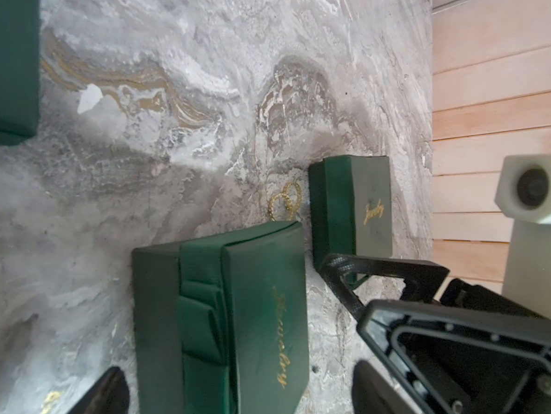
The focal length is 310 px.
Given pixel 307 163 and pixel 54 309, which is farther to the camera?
pixel 307 163

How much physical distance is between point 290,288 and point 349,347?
7.32 inches

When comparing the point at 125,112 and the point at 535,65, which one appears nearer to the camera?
the point at 125,112

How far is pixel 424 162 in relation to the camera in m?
0.554

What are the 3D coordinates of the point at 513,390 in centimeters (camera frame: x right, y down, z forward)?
(8.9, 6.5, 13.2)

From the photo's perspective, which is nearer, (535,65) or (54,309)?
(54,309)

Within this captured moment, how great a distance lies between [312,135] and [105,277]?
0.179m

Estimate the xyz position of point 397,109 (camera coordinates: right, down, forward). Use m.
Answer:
(0.156, -0.120, 0.428)

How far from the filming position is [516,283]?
0.177 metres

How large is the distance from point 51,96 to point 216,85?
0.270 feet

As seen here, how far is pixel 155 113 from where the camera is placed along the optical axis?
0.134 m

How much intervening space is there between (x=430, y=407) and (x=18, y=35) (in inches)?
7.56

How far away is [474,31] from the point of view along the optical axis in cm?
61.7

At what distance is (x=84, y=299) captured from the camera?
11.0 centimetres

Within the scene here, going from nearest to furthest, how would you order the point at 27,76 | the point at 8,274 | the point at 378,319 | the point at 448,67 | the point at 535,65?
1. the point at 27,76
2. the point at 8,274
3. the point at 378,319
4. the point at 535,65
5. the point at 448,67

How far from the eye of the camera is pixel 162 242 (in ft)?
0.452

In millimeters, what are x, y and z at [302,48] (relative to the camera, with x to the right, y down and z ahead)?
(18, -111, 235)

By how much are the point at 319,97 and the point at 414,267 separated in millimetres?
138

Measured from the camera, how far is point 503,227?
601 mm

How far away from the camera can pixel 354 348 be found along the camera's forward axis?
311 mm

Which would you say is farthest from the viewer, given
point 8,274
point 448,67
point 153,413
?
point 448,67

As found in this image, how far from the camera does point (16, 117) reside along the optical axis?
0.066 m

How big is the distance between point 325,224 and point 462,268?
20.21 inches
